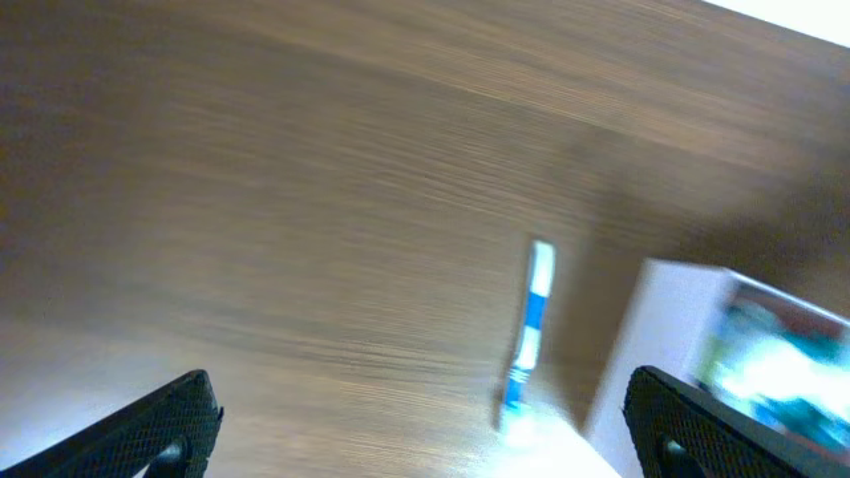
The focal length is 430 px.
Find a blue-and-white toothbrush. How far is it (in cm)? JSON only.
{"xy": [514, 418], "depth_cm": 40.4}
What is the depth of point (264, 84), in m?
0.367
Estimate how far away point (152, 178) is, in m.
0.356
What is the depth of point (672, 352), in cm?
34.8
